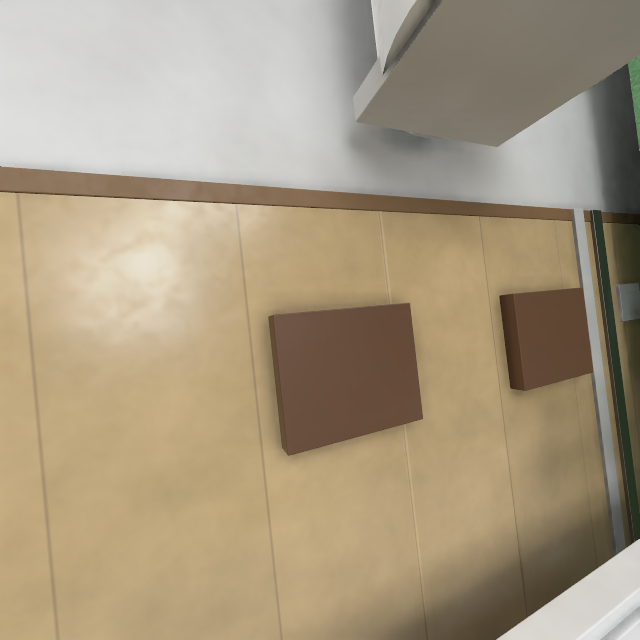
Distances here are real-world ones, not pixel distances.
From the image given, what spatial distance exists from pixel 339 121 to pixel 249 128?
0.166m

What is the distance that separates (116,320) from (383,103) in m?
0.477

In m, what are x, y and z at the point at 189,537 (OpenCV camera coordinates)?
(-0.173, 0.288, 0.395)

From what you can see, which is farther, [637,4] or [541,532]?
[541,532]

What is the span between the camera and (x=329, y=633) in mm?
458

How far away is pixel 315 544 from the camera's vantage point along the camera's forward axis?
458mm

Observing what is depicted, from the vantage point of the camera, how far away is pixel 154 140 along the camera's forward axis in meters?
0.418

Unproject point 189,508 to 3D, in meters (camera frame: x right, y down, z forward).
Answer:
(-0.174, 0.251, 0.397)

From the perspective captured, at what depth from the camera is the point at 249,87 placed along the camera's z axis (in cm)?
47.4

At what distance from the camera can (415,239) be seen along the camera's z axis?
22.20 inches

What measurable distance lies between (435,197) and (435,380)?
364 mm

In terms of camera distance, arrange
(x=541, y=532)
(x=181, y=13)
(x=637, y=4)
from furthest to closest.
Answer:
(x=541, y=532) → (x=181, y=13) → (x=637, y=4)

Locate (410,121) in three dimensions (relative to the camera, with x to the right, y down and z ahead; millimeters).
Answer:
(147, -321, 484)

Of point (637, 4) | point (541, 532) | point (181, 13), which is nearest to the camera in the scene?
point (637, 4)

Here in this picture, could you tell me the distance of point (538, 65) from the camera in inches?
15.66

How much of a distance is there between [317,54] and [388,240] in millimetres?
346

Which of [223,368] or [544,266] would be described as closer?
[223,368]

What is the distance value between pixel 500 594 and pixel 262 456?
580 mm

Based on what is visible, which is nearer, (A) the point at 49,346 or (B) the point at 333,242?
(A) the point at 49,346

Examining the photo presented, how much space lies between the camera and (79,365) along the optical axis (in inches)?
14.27

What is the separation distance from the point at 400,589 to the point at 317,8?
1019 millimetres

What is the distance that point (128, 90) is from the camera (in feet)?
1.345

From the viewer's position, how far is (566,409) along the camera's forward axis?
0.700 meters
